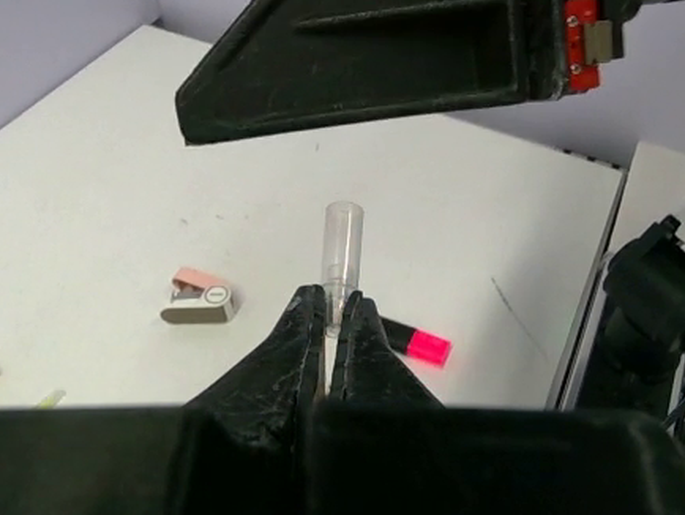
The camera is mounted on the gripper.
The distance from the camera to the spot at pixel 254,329 exceeds that to the spot at pixel 295,70 by 0.427 metres.
Of the spot at pixel 18,199 and the spot at pixel 584,323, the one in front from the camera's view is the spot at pixel 584,323.
Between the spot at pixel 11,210 and the spot at pixel 510,89, the lens is nearest to the spot at pixel 510,89.
The camera is separated from the spot at pixel 348,384 by 0.090 metres.
